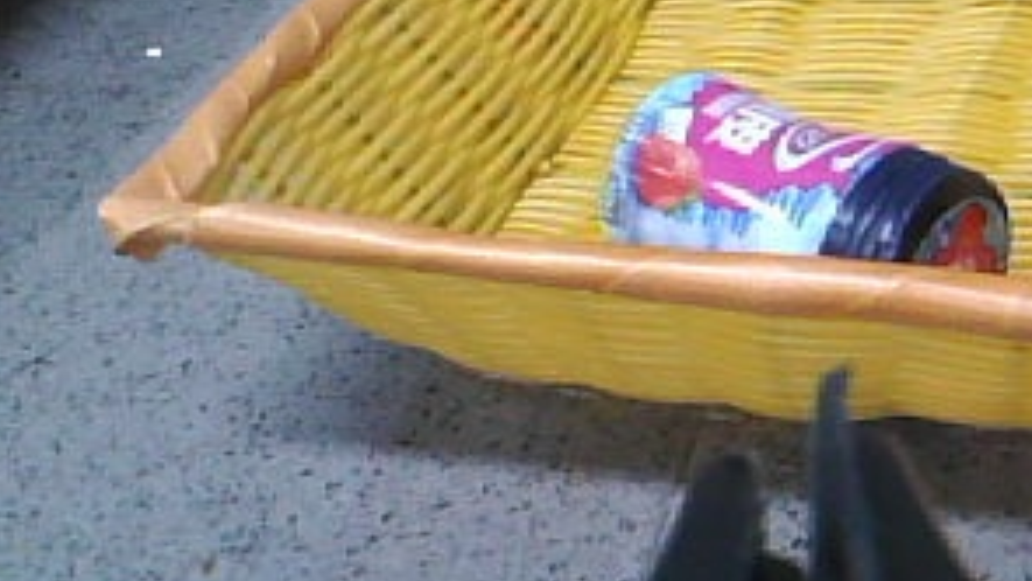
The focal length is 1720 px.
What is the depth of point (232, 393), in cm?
39.4
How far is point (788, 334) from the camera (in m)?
0.314
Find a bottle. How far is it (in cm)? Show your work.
Location: (722, 173)
Edges: (617, 152), (996, 187)
Size in the image = sqrt((996 - 617)**2 + (187 - 152)**2) = 381 px
Real size ~ 8.2 cm
Depth = focal length * real size / size in the image = 1720 * 8.2 / 381 = 37.0 cm
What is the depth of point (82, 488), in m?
0.373
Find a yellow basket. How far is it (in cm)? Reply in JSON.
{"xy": [404, 155], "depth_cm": 40.9}
